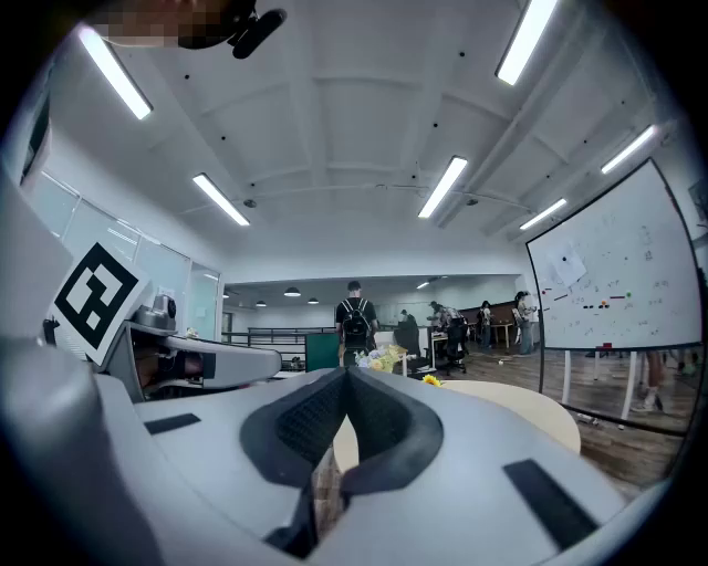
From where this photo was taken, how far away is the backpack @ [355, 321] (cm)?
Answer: ~182.9cm.
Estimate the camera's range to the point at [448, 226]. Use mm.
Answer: ~3626mm.
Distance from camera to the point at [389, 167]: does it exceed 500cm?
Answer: No.
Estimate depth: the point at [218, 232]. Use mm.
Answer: ~3363mm.
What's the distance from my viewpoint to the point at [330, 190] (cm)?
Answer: ~293.7cm.
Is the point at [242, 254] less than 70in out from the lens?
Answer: No.
